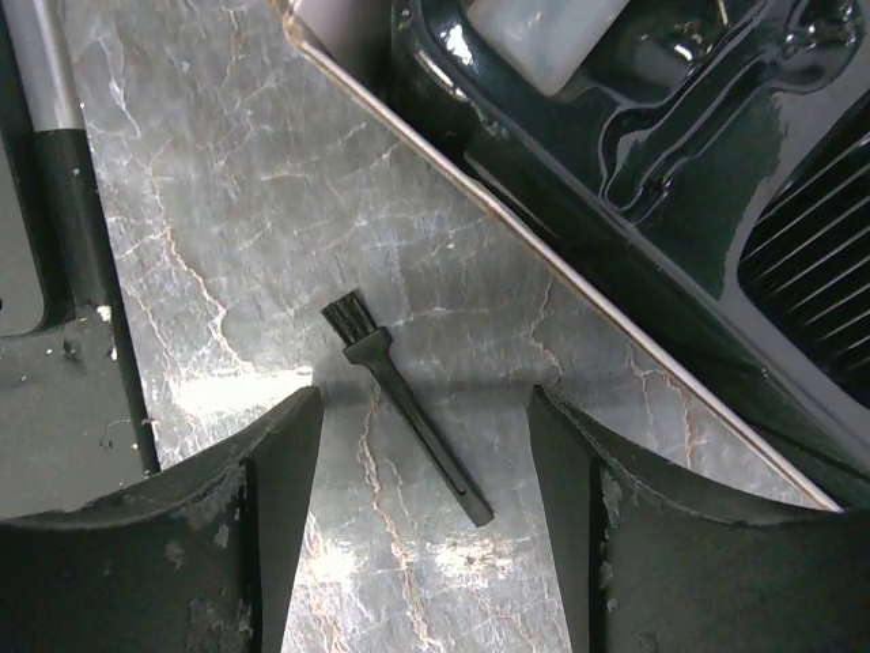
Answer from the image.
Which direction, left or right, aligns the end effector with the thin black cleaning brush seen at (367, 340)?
I'd say left.
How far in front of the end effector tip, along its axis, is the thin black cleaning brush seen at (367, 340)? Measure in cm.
That'd be 1.2 cm.
